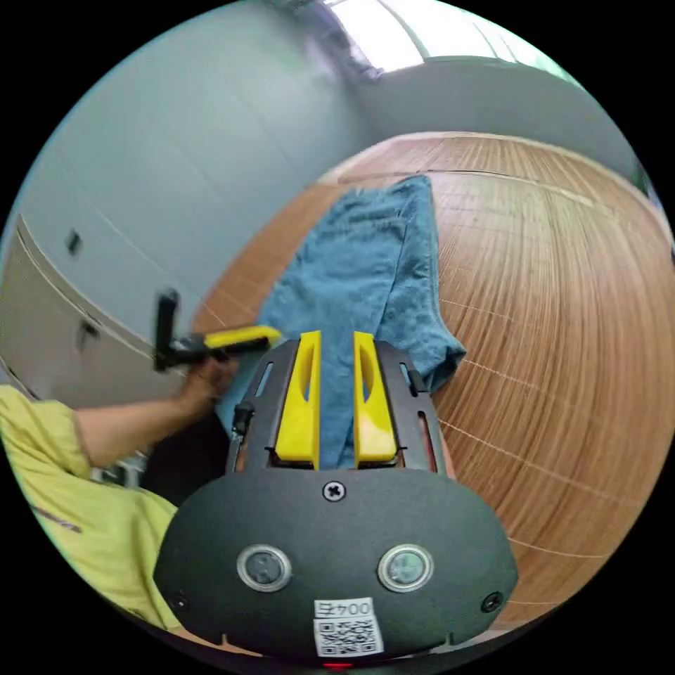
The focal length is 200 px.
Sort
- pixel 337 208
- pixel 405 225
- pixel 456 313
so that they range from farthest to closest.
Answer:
pixel 337 208 → pixel 405 225 → pixel 456 313

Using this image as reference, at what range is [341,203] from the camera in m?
0.454

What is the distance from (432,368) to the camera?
0.178 metres

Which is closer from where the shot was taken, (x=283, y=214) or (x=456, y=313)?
(x=456, y=313)

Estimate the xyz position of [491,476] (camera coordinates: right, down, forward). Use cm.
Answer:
(14.9, 12.8, 12.6)

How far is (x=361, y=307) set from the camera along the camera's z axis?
0.931 feet

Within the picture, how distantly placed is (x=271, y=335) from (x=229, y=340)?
7.3 cm

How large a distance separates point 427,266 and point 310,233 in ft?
1.061

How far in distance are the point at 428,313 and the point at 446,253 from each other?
14.2cm

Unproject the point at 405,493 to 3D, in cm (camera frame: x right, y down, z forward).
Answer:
(1.9, 4.1, 4.3)

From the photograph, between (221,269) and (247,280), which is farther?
(221,269)

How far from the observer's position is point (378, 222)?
0.351 meters

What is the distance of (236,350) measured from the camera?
308mm

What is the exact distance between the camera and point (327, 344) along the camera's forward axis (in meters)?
0.287

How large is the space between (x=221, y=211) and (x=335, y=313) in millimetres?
1278

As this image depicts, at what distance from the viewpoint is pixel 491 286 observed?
215 millimetres

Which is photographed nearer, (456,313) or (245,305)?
(456,313)

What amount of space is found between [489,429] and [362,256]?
12.96 inches

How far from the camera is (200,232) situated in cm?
93.6

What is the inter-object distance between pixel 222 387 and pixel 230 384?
1.9 centimetres

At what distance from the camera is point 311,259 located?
0.410m

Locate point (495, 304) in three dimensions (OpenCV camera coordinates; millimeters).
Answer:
(205, -51, 203)

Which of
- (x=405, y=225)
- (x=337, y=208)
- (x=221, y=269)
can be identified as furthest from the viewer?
(x=221, y=269)
